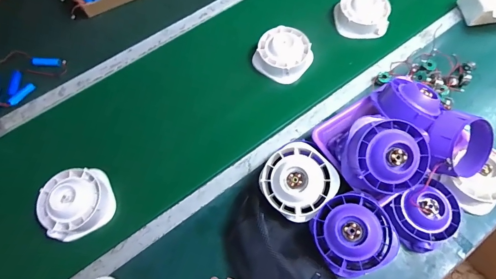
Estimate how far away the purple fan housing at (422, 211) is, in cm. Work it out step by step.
Edges: (397, 233), (455, 198)
True size ≈ 13.4 cm
Size in pixels = sqrt((455 - 397)^2 + (233 - 198)^2) = 68 px
Focal length ≈ 300 px
Depth = focal length * true size / size in pixels = 300 * 13.4 / 68 = 59.1 cm
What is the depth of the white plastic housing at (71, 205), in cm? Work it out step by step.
Edges: (35, 205), (116, 205)
True size ≈ 17.2 cm
Size in pixels = 116 - 35 = 81 px
Depth = focal length * true size / size in pixels = 300 * 17.2 / 81 = 63.7 cm
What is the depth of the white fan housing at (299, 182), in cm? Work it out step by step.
Edges: (271, 155), (322, 206)
True size ≈ 14.1 cm
Size in pixels = sqrt((322 - 271)^2 + (206 - 155)^2) = 72 px
Depth = focal length * true size / size in pixels = 300 * 14.1 / 72 = 58.8 cm
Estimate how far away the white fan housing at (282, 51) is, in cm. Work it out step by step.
Edges: (259, 39), (308, 68)
True size ≈ 14.7 cm
Size in pixels = sqrt((308 - 259)^2 + (68 - 39)^2) = 57 px
Depth = focal length * true size / size in pixels = 300 * 14.7 / 57 = 77.4 cm
